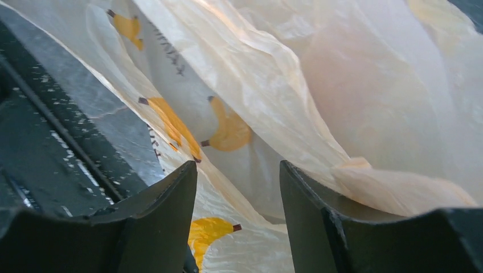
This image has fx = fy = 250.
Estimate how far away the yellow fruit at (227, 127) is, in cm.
22.6
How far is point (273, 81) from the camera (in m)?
0.21
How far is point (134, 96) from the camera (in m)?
0.24
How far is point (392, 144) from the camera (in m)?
0.22
